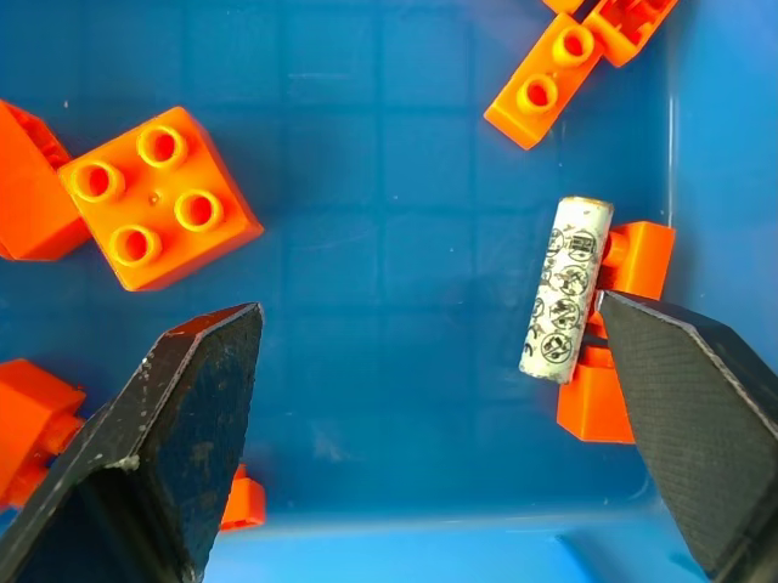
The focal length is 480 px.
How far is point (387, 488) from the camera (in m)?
0.14
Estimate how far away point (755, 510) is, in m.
0.06
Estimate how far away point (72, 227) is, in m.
0.12
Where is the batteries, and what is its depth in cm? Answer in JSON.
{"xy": [562, 289], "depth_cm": 13.1}
